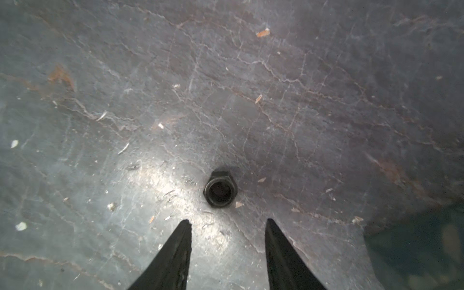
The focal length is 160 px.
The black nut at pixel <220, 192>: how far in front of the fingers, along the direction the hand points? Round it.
2 centimeters.
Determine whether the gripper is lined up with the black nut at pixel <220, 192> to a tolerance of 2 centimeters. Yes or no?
Yes.
